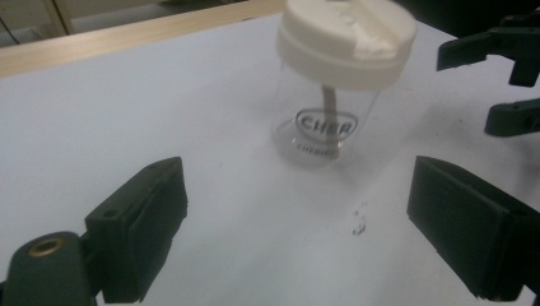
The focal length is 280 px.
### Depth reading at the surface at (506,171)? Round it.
roughly 26 cm

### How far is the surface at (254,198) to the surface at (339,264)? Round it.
roughly 7 cm

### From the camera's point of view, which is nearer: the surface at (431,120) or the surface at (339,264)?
the surface at (339,264)

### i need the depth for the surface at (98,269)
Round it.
roughly 6 cm

